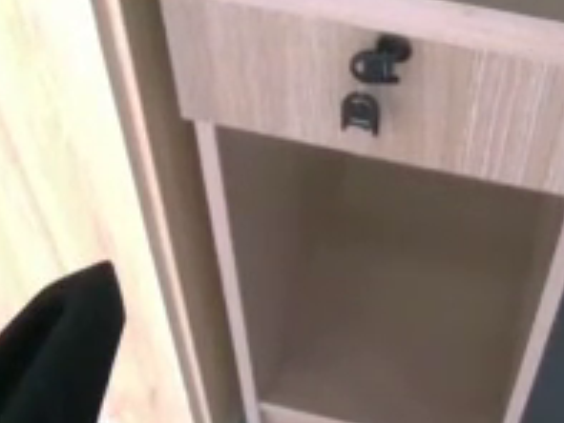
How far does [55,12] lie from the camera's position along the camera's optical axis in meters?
0.589

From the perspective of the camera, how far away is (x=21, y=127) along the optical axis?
0.673 m

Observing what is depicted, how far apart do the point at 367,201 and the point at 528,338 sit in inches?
16.15

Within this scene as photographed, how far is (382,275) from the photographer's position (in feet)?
3.457

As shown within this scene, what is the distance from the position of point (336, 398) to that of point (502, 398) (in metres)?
0.171

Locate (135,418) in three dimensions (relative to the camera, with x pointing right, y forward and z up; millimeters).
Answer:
(-149, 974, -217)

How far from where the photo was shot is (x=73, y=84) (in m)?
0.627

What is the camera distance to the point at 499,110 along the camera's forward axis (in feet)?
1.816

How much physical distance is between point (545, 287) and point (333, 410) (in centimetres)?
33.7

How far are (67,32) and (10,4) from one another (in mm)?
36

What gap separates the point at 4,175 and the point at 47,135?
0.069 m

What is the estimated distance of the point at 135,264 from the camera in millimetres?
760

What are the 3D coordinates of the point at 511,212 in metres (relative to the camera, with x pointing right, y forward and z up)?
(0.275, 1.105, -0.003)

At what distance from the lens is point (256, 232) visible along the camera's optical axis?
2.659 ft

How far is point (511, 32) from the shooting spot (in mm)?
497

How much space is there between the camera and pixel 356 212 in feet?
3.634

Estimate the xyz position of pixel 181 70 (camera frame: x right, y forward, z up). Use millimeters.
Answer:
(-60, 607, 86)
